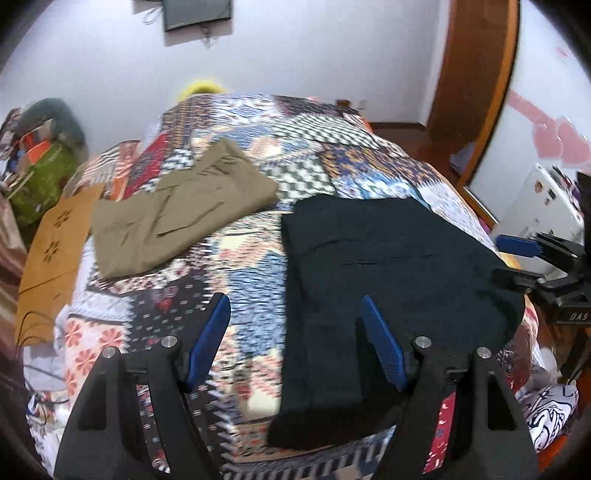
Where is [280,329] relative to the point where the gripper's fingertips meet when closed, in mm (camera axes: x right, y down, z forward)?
(-14, 46, 58)

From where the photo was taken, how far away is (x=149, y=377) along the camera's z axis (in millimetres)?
48

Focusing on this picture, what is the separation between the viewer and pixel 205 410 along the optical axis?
0.14m

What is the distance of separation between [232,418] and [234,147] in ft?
1.28

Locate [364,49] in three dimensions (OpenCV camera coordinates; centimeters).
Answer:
(51.1, -142.2, 120.9)

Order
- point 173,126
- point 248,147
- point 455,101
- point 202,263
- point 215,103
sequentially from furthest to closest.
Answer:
1. point 455,101
2. point 215,103
3. point 173,126
4. point 248,147
5. point 202,263

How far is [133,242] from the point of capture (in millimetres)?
283

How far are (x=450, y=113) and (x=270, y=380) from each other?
2.32m

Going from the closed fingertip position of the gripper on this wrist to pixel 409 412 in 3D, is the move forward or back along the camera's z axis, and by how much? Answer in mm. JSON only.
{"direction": "back", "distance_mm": 89}

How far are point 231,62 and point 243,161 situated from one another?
4.033 ft

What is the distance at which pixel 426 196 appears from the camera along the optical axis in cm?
38.3

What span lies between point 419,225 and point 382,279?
0.311ft

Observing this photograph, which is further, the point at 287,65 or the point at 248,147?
the point at 287,65

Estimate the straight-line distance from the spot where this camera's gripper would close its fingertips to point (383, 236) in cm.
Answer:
12.1

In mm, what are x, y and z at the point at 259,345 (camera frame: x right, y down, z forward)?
(-33, 92, 179)

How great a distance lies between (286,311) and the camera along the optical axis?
19.8 cm

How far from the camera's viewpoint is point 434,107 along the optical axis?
1.64 metres

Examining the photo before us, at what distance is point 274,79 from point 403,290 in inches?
61.22

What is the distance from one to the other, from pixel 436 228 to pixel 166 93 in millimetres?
1524

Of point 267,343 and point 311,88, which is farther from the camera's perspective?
point 311,88

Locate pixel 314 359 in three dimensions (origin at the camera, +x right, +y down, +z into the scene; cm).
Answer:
(1.2, 8.2, 13.7)

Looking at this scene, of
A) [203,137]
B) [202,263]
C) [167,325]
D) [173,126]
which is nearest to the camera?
[167,325]

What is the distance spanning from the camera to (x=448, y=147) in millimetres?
1651

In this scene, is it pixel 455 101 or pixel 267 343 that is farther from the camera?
pixel 455 101

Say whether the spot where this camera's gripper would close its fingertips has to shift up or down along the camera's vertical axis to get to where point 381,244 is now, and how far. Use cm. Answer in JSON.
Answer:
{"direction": "up", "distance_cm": 2.9}

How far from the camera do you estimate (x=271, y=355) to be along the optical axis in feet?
0.56

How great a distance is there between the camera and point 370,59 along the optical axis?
1.29 meters
